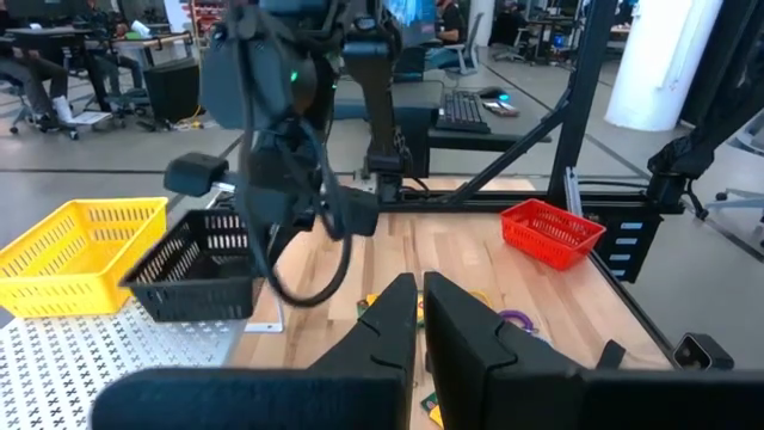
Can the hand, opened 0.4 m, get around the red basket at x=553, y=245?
yes
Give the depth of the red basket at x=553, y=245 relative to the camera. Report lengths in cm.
64
